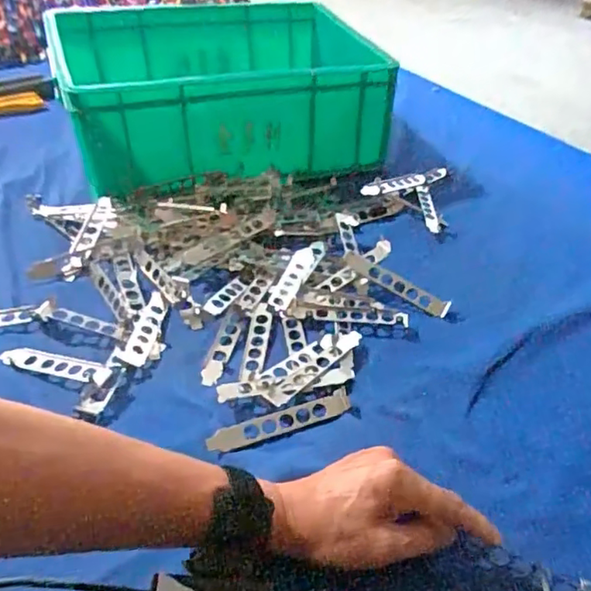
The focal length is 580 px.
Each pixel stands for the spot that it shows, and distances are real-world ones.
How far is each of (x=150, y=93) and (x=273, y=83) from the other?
14.3 cm

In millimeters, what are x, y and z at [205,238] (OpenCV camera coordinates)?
(-97, -61, 674)

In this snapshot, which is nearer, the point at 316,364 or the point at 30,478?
the point at 30,478

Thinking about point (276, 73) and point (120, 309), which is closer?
point (120, 309)

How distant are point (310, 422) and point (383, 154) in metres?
0.49

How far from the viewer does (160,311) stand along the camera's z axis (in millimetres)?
598

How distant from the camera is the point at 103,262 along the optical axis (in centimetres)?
65.8

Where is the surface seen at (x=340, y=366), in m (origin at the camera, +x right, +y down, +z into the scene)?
(0.043, 0.066, 0.523)

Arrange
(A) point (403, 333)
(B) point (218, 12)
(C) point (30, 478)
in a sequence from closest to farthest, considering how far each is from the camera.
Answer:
(C) point (30, 478), (A) point (403, 333), (B) point (218, 12)

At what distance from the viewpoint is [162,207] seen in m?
0.69

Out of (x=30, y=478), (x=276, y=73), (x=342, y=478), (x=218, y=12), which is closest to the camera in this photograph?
(x=30, y=478)

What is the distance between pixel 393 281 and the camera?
615mm

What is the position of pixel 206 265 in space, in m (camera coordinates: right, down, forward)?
(-0.092, -0.029, 0.640)

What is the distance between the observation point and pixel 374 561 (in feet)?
1.12

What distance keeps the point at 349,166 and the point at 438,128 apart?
0.666ft

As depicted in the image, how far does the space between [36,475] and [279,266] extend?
39.2cm

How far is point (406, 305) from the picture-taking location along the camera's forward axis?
60.0cm

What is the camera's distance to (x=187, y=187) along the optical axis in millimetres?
758

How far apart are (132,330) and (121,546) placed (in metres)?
0.27

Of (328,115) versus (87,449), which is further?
(328,115)

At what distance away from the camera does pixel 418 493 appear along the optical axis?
346 mm

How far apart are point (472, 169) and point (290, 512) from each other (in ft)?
2.14

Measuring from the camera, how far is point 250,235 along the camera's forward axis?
0.68m
